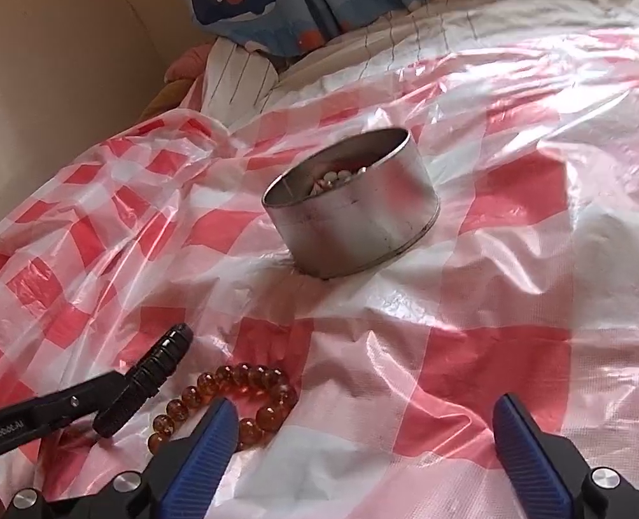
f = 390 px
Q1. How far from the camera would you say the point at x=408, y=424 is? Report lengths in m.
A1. Approximately 0.123 meters.

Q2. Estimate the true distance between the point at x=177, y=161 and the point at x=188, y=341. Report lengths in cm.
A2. Just about 49.3 centimeters.

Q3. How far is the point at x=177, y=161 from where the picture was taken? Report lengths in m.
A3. That's 0.610 meters.

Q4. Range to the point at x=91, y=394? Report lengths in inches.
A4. I'd estimate 6.9 inches.

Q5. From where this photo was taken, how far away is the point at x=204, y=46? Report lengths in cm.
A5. That's 86.0 centimeters.

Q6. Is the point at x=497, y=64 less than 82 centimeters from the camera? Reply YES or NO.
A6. YES

